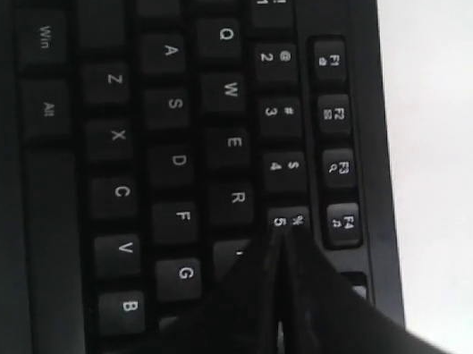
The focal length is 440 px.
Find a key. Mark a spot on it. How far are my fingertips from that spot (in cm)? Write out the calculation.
Where the fingertips would meet: at (281, 280), depth ≈ 12.0 cm
Key: at (120, 309), depth ≈ 14.1 cm
Ahead = object depth - fingertip depth = 14.1 - 12.0 = 2.1 cm
Right of the fingertips ≈ -5.1 cm
Down from the fingertips ≈ 1.5 cm
Distance = √(ahead² + right² + down²) = √(2.1² + (-5.1)² + 1.5²) = 5.7 cm
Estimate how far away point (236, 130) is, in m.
0.15
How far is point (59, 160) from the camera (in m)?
0.14
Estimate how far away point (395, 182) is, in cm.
17.2
